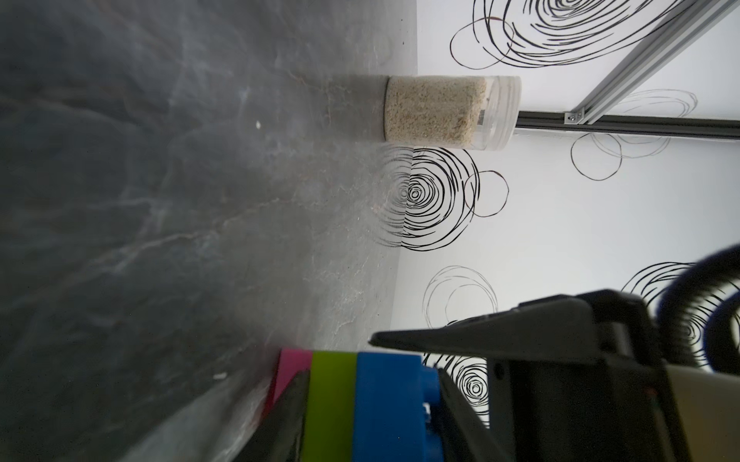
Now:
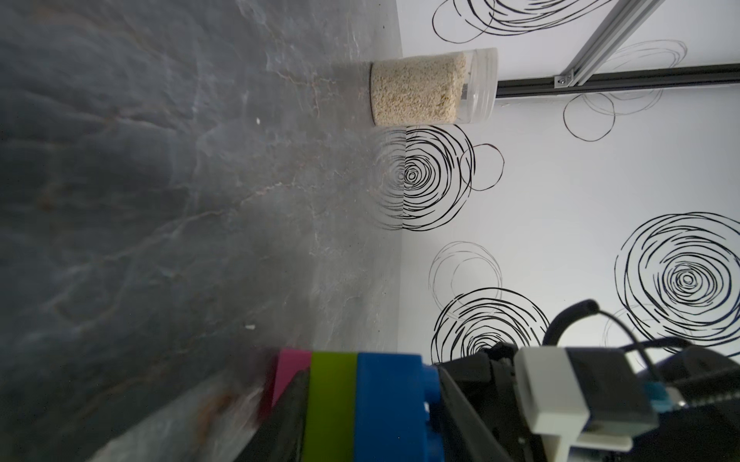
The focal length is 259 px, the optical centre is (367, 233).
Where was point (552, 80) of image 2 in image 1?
[562, 116]
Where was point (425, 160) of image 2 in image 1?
[430, 180]
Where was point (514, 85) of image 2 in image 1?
[523, 116]
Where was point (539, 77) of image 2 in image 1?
[549, 111]
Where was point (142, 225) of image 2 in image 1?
[66, 256]
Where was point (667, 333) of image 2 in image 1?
hidden
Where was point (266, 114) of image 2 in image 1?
[269, 117]
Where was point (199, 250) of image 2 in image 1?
[158, 286]
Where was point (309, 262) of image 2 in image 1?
[301, 289]
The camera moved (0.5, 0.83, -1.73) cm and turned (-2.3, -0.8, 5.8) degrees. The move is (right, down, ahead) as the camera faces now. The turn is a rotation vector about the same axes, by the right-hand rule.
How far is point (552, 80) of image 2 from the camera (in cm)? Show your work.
In image 1: (562, 116)
Lens distortion: small, but non-square pixels can throw off triangulation
Depth by eye ≈ 65.3 cm
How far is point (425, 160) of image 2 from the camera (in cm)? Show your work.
In image 1: (430, 180)
Lens distortion: small
Without the rotation = (430, 180) rotated by (2.3, 0.8, -5.8) degrees = (428, 163)
Shift in x = 428 - 425 = 3 px, too small to triangulate
Depth by eye ≈ 73.7 cm
